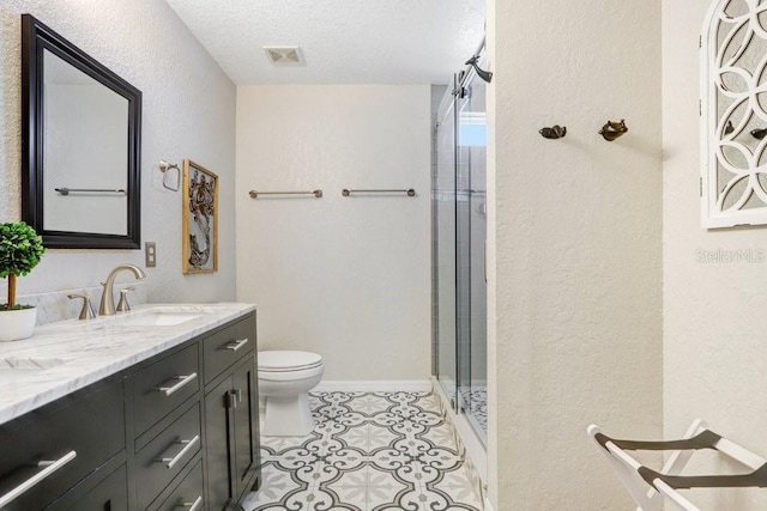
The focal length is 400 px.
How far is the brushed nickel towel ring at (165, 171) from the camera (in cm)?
204.6
